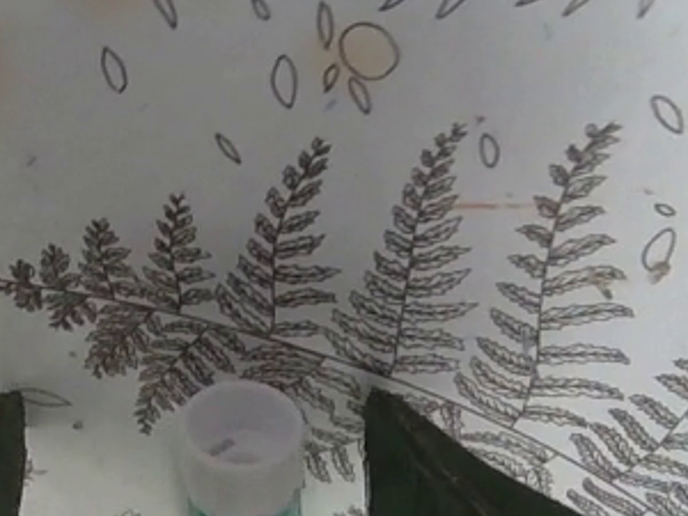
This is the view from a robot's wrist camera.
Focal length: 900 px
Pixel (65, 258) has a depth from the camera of 129 millimeters.
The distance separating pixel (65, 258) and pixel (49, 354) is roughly 20 millimeters.
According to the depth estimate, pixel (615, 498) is 171 millimeters from the camera.
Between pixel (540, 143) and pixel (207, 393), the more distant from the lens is pixel (207, 393).
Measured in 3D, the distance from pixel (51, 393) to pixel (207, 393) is 26 millimeters.
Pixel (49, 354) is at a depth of 139 millimeters.
